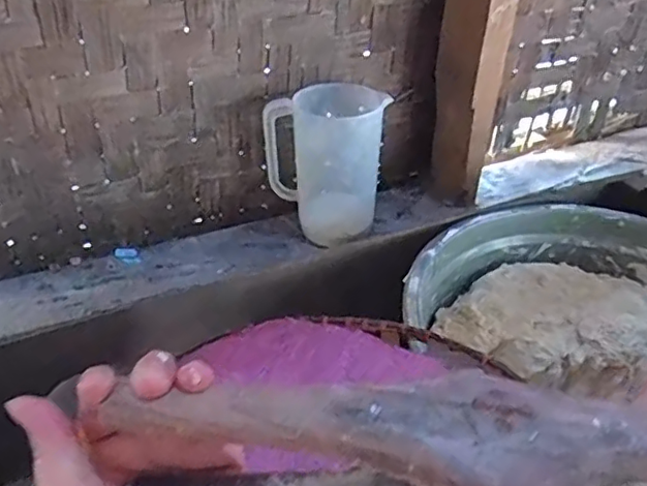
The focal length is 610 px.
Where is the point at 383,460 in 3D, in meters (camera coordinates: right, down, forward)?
(0.024, 0.088, 0.247)

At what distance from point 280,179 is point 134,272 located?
8.43 inches

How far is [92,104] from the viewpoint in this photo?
66.6cm

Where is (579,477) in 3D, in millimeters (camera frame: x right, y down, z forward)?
(100, 91, 239)

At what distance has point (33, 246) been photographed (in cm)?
74.2

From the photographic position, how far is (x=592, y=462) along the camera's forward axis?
0.791 ft

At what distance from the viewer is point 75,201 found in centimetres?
72.8

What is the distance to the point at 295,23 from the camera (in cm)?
71.2

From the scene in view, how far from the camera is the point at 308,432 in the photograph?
0.827ft

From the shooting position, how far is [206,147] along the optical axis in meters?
0.762

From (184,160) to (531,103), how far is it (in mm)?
569

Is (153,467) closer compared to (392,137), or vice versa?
(153,467)

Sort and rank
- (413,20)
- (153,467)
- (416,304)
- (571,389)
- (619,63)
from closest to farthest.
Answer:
(153,467) → (416,304) → (571,389) → (413,20) → (619,63)

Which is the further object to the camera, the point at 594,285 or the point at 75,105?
the point at 594,285

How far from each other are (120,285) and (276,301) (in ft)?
0.722

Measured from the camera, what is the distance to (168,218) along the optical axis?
0.803m

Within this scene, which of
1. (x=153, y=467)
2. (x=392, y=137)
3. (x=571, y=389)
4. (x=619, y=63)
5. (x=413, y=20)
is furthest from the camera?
(x=619, y=63)

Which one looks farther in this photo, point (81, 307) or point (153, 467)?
point (81, 307)

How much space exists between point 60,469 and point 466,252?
0.545m

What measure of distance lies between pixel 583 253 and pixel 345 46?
397mm

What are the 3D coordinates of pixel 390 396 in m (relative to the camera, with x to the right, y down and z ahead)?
(0.028, 0.065, 0.259)

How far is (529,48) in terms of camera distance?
910 mm

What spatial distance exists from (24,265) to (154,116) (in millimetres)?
247
